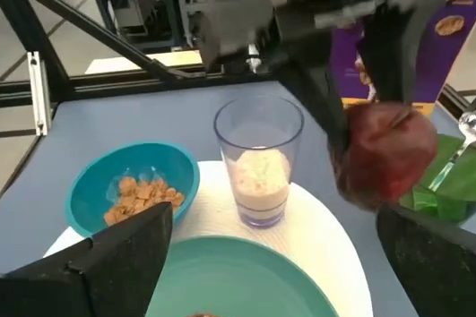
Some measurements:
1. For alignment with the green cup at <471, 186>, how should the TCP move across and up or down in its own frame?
right: 210 mm and down: 65 mm
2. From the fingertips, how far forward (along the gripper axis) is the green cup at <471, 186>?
158 mm
